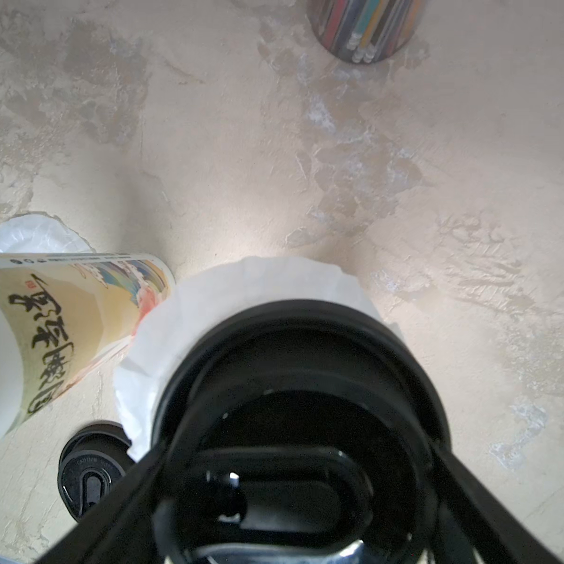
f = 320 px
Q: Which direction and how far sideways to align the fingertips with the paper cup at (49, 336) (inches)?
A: For the paper cup at (49, 336): 4.3 in left.
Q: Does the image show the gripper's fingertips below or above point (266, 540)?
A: In the image, the gripper's fingertips are above point (266, 540).
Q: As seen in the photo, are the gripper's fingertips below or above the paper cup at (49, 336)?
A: The gripper's fingertips appear below the paper cup at (49, 336) in the photo.
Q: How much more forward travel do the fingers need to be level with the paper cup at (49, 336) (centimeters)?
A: It's 5.0 cm.
